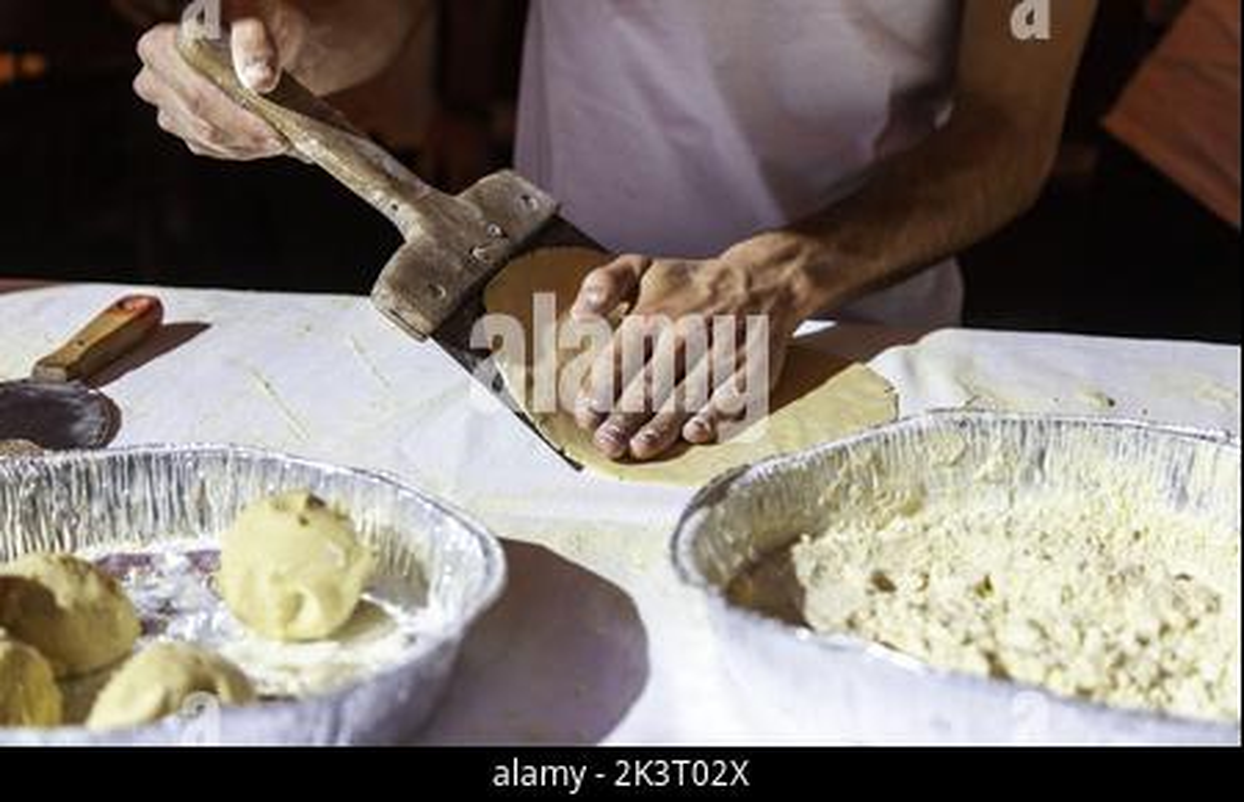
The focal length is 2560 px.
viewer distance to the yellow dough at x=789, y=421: 1.63 m
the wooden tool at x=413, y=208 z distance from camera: 1.58 m
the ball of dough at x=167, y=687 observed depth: 1.24 m
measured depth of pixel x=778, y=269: 1.74 m
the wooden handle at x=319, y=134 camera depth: 1.59 m
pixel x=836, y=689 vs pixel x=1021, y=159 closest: Pixel x=836, y=689
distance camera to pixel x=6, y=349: 1.70 m
